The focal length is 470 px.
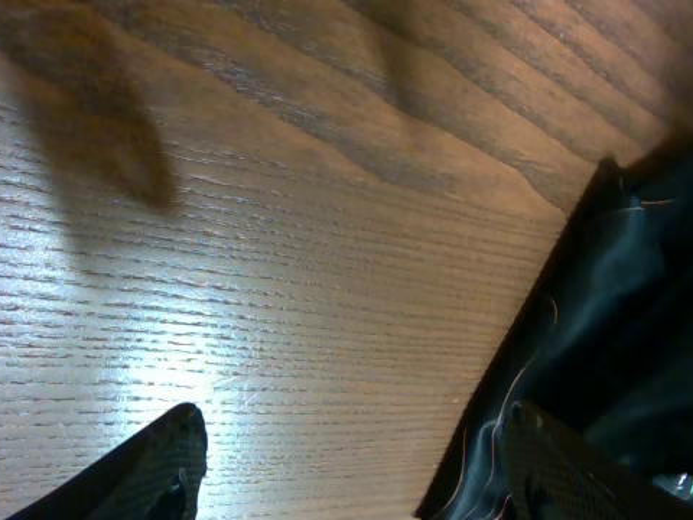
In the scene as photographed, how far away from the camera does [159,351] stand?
135 mm

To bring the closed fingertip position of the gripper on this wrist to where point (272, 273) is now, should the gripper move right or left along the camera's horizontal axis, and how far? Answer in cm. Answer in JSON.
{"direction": "left", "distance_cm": 2.3}

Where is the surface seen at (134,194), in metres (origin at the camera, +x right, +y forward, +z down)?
(-0.051, 0.115, -0.016)

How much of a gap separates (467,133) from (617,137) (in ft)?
0.216

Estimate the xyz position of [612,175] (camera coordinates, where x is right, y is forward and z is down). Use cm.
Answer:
(10.1, 17.4, -3.2)

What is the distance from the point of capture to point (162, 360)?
0.137 metres

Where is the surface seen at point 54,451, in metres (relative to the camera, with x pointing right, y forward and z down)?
(-0.085, 0.137, 0.056)

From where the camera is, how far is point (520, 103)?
0.145m

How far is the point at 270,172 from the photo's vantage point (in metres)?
0.125

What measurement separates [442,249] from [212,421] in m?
0.095

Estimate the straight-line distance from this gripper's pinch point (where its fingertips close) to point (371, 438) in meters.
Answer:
0.099

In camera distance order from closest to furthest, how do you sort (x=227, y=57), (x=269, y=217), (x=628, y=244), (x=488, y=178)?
(x=227, y=57) → (x=269, y=217) → (x=488, y=178) → (x=628, y=244)

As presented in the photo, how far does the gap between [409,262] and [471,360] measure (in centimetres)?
6.0

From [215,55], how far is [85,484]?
90 mm

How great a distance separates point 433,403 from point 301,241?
0.321ft

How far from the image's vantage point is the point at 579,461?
2.64 inches

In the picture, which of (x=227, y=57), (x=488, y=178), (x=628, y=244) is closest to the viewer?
(x=227, y=57)

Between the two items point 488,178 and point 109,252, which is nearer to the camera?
point 109,252

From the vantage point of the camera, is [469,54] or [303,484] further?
[303,484]

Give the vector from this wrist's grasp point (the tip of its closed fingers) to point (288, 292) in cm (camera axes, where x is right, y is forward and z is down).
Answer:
(-1.9, 4.8, -2.4)

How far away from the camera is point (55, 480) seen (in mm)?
141

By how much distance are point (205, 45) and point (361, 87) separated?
0.132 feet

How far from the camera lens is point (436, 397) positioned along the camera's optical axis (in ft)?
0.626

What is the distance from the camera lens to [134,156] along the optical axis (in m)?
0.111

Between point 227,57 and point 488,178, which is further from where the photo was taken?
point 488,178

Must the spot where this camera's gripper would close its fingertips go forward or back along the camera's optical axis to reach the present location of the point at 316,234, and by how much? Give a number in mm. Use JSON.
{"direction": "forward", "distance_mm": 43}

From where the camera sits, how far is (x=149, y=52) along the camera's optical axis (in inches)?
4.06
